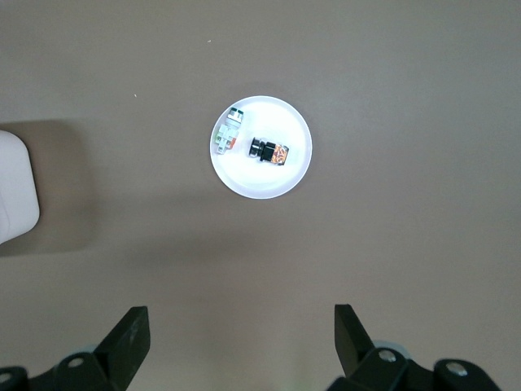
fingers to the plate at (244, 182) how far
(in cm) 43.7
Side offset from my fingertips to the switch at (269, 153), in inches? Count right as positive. +1.0
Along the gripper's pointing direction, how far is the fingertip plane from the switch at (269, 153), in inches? 16.0
